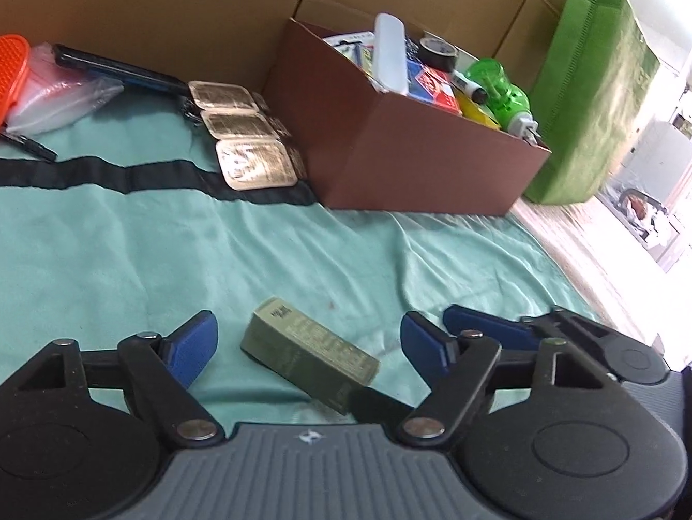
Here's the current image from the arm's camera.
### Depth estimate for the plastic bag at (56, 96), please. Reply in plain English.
From the viewpoint of this photo, the plastic bag at (56, 96) is 22.6 cm away.

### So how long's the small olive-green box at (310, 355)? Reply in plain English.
Tip to tip, the small olive-green box at (310, 355) measures about 5.3 cm.

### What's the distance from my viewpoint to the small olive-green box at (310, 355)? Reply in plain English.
Seen from the camera, the small olive-green box at (310, 355) lies at a depth of 14.8 cm.

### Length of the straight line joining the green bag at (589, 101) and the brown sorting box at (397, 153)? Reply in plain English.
Taking depth into account, the green bag at (589, 101) and the brown sorting box at (397, 153) are 37.4 cm apart.

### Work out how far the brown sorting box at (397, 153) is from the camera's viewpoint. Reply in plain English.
From the viewpoint of this photo, the brown sorting box at (397, 153) is 28.1 cm away.

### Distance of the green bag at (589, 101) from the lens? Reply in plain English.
From where the picture was taken, the green bag at (589, 101) is about 41.5 cm away.

